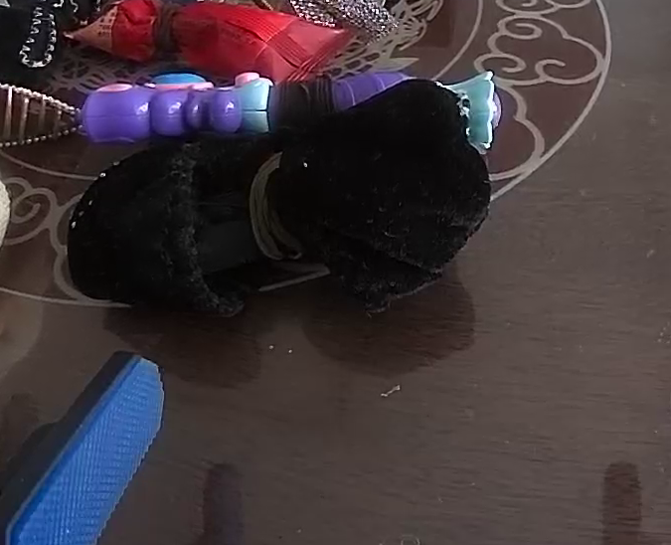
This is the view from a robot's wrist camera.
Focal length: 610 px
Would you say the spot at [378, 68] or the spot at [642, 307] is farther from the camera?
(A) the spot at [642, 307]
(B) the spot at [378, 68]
B
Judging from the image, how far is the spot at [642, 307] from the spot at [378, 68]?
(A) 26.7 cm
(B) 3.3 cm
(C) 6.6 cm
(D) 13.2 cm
D
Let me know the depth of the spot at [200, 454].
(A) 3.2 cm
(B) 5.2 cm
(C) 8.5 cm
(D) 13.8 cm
D
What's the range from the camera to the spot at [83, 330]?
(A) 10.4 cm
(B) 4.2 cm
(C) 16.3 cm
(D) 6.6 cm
C
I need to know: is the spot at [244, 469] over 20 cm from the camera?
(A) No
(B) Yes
A
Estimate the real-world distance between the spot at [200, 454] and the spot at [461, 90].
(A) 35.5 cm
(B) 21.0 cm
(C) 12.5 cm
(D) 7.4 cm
C
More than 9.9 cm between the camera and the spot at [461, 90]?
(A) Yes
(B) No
A
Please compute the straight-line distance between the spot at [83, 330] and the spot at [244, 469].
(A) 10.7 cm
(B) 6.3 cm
B
